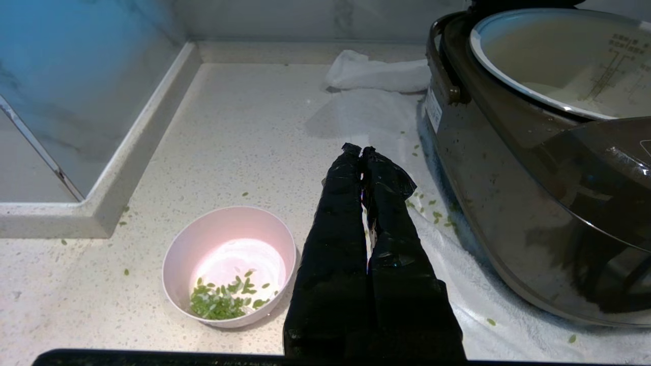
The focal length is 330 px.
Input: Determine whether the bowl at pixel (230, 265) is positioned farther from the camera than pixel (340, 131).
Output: nope
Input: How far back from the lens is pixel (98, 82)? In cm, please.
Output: 36.2
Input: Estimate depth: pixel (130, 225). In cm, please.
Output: 37.2
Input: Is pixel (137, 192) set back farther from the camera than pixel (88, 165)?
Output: yep
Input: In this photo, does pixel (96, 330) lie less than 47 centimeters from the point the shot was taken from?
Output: yep
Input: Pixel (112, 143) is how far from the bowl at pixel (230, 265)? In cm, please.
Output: 20.9
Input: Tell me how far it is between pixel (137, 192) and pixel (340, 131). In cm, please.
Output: 28.4
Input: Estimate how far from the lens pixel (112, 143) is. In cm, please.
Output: 38.6
